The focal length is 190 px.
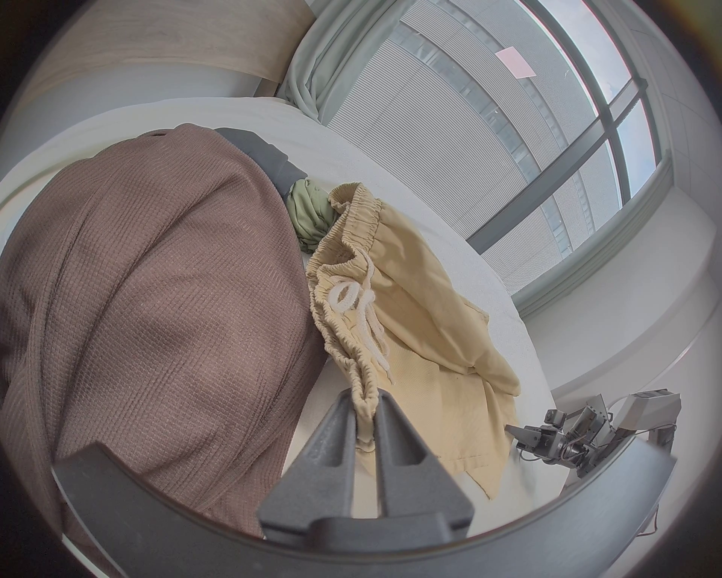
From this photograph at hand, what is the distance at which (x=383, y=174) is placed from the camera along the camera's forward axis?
2.720ft

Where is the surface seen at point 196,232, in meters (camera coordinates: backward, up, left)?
(-0.100, 0.037, 0.105)

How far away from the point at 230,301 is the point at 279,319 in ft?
0.112

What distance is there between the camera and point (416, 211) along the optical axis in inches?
27.68

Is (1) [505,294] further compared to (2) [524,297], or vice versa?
(2) [524,297]

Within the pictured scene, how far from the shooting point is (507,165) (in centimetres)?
97.2

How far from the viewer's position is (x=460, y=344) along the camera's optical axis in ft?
0.624

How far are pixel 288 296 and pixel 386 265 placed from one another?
0.087 m

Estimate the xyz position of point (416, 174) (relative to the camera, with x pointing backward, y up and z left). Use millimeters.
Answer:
(-1097, 721, -351)

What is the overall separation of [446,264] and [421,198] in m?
0.869

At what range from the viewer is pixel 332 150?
1.793ft

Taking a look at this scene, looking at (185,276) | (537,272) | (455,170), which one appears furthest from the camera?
(537,272)

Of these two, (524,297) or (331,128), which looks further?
(524,297)

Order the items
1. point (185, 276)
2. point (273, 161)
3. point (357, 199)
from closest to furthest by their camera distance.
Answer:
point (185, 276) < point (357, 199) < point (273, 161)

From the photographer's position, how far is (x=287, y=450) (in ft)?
0.336

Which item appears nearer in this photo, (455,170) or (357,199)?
(357,199)

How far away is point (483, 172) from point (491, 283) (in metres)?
0.751

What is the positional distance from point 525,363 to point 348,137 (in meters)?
1.417

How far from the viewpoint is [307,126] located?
0.601 metres

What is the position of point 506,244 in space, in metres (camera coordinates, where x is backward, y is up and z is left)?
(-1.263, 0.348, -1.116)

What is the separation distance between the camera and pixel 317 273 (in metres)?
0.154

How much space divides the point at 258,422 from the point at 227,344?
0.047m

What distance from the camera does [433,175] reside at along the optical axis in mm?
1089
